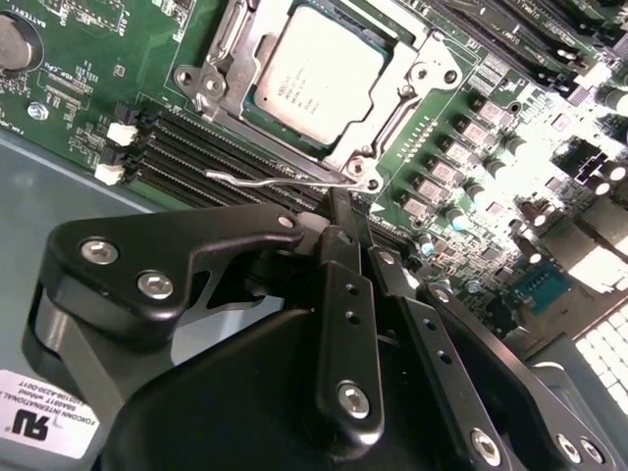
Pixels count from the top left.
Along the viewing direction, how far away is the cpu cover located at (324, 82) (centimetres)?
15.4
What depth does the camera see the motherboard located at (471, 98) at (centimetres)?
16.2
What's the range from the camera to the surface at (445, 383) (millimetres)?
75
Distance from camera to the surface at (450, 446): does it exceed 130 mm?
No.
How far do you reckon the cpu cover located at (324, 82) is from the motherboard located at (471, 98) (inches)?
2.5
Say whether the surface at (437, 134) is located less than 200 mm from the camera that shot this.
Yes.
